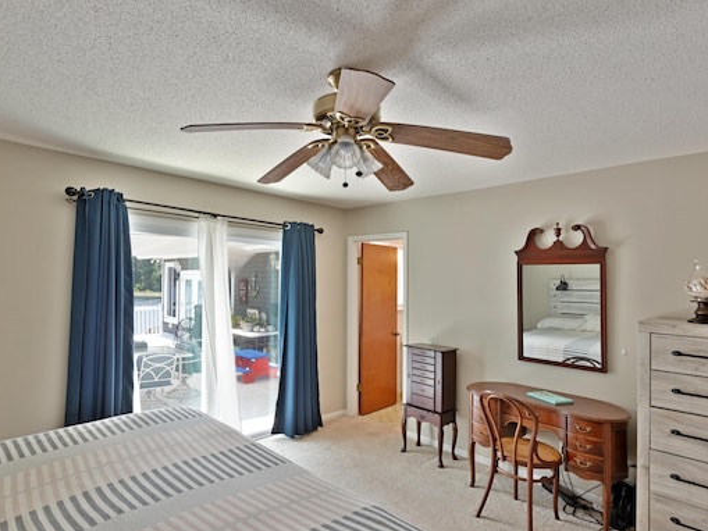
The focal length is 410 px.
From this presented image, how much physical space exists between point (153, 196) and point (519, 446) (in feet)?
10.5

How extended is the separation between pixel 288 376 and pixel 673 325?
3038 mm

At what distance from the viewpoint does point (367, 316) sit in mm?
4833

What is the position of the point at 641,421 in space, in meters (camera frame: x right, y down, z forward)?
(1.73, 0.95, 2.54)

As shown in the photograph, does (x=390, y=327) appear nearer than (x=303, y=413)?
No

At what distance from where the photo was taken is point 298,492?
1543 mm

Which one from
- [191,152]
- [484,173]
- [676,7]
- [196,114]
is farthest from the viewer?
[484,173]

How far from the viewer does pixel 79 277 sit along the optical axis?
2.66 m

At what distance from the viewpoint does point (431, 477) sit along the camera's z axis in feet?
10.8

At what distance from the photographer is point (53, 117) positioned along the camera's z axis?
6.94ft

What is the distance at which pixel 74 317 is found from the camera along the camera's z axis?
2.63 meters

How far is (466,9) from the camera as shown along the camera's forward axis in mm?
1347

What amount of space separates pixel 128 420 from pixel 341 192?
2.59m

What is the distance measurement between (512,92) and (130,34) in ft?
5.27

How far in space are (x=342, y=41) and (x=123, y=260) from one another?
2.25m

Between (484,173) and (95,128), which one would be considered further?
(484,173)

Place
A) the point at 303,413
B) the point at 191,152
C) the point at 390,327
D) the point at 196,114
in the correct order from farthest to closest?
1. the point at 390,327
2. the point at 303,413
3. the point at 191,152
4. the point at 196,114

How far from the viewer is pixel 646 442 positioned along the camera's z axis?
2503 mm

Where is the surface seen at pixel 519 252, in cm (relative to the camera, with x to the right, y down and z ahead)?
(136, -11, 347)

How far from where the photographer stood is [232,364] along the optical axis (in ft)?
11.6

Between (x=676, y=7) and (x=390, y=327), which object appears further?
(x=390, y=327)

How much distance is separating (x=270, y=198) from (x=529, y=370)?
2.81 meters

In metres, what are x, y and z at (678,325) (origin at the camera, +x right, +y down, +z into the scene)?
(1.86, 0.35, 2.44)
